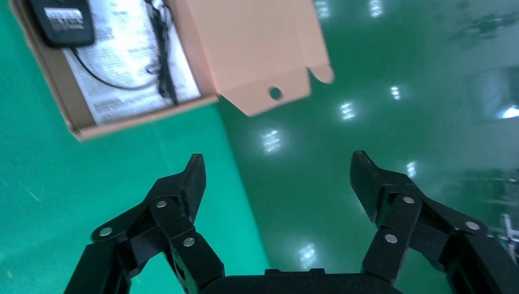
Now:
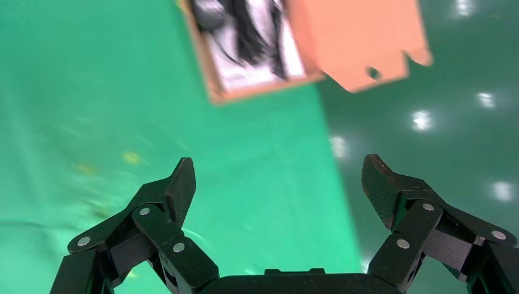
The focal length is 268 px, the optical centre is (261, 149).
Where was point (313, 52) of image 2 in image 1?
[206, 72]
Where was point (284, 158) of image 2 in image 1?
hidden
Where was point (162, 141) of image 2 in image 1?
[1, 194]
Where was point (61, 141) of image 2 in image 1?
out of view
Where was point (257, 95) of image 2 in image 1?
[143, 123]
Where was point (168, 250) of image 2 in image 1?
on the gripper
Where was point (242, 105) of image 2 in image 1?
[122, 136]
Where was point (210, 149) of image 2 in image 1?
[79, 195]
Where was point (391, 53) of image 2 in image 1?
[294, 71]
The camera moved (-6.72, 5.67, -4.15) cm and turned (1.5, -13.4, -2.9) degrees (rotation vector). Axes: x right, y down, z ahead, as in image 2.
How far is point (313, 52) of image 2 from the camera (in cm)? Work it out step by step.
Match in image 1: (206, 72)
Lens distortion: small
Corrected for the turn = (206, 72) rotated by (-1.5, 13.4, 2.9) degrees = (273, 80)
Disparity in x = 273 - 313 = -40 px
Pixels from centre = 273 - 261 = 12 px
Depth = (focal length · move right - pixels from centre · move ahead) / disparity = (268 · (-6.72) - 12 · (-4.15)) / (-40) = (-1800.96 - (-49.8)) / (-40) = -1751.16 / (-40) = 43.8 cm
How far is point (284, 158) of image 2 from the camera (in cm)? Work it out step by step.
Match in image 1: hidden, so can't triangulate
Depth by eye ≈ 45.4 cm
